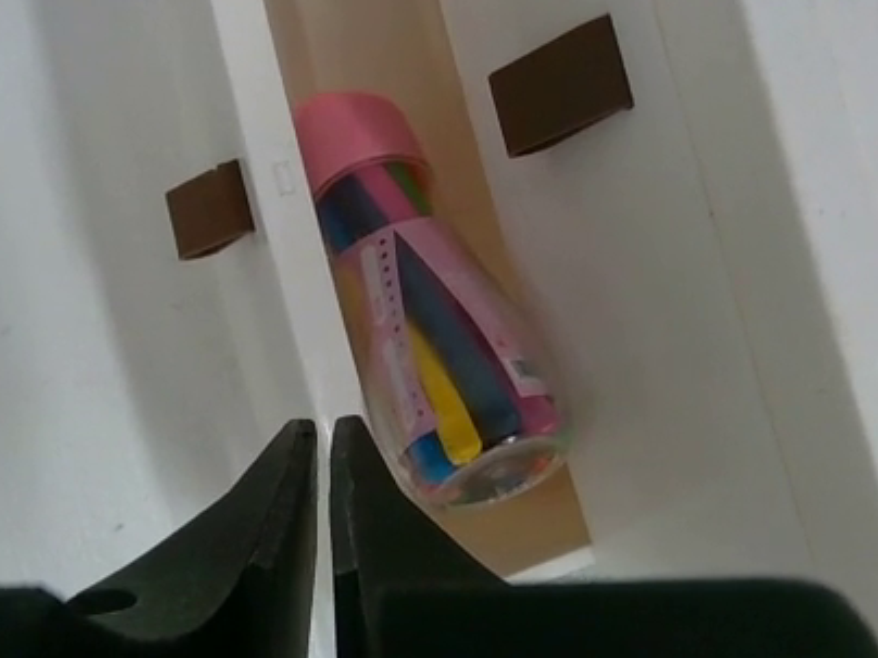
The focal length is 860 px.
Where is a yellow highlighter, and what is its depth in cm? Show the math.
Location: (461, 439)
Edge pixels: (408, 328), (470, 462)
Apparent size = √((470 - 408)² + (462 - 328)²) = 148 px
Actual size ≈ 3.6 cm
Depth = focal length × actual size / apparent size = 860 × 3.6 / 148 = 20.9 cm
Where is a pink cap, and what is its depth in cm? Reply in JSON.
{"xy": [348, 129], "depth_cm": 24.0}
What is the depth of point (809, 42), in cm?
14.6
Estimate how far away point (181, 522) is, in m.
0.350
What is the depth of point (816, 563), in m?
0.160
